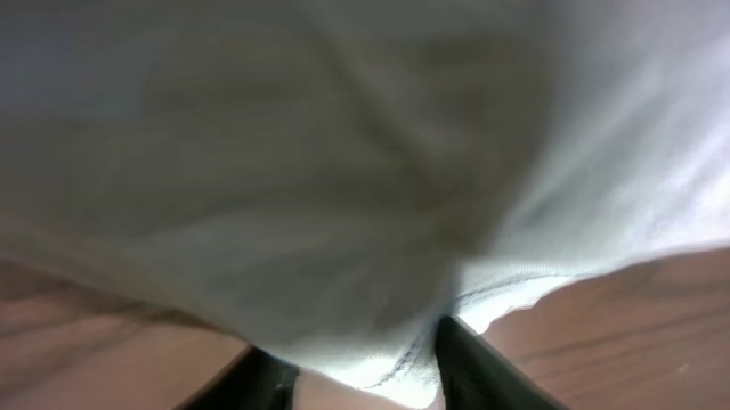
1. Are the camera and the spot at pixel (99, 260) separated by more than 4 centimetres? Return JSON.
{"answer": true}
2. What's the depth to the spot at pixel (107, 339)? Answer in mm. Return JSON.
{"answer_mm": 85}
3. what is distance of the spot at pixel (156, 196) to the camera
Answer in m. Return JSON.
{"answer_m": 0.073}
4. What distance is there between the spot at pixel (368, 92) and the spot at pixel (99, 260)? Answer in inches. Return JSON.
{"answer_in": 2.5}
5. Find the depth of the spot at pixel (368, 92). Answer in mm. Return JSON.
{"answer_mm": 73}
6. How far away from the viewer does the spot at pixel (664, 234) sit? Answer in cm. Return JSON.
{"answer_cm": 10.4}
